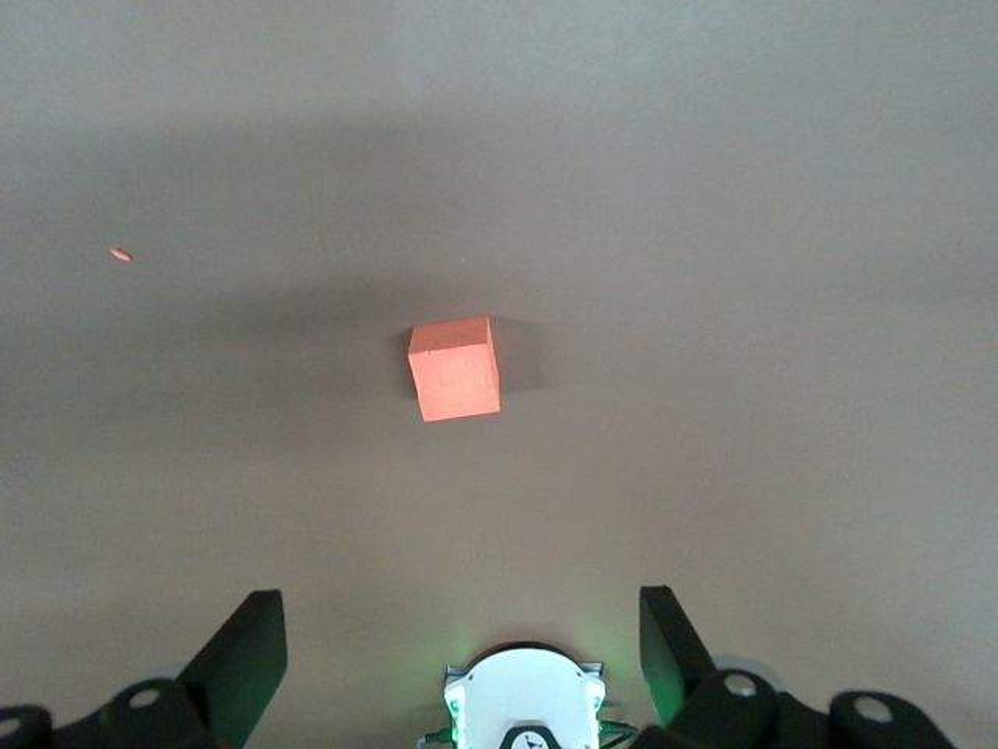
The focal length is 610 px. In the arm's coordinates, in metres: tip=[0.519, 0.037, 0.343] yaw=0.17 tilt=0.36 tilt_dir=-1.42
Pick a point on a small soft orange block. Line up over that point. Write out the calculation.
Small soft orange block: at (452, 354)
Going straight down, the gripper lands at: (487, 247)
Error right in the image ≈ -0.025 m
Error up in the image ≈ -0.065 m
Image right, in the arm's axes = (cos(yaw), sin(yaw)) = (cos(0.17), sin(0.17)) = (0.986, 0.169)
Image up, in the arm's axes = (-sin(yaw), cos(yaw)) = (-0.169, 0.986)
Move = error right * image right + error up * image up = -0.025 * (0.986, 0.169) + (-0.065) * (-0.169, 0.986) = (-0.014, -0.068) m
New position = tip + move = (0.519, 0.037) + (-0.014, -0.068) = (0.505, -0.031) m
Length of the move = sqrt((-0.014)^2 + (-0.068)^2) = 0.069 m
Lined up before the move (within 0.02 m)? 0.069 >= 0.02, so no
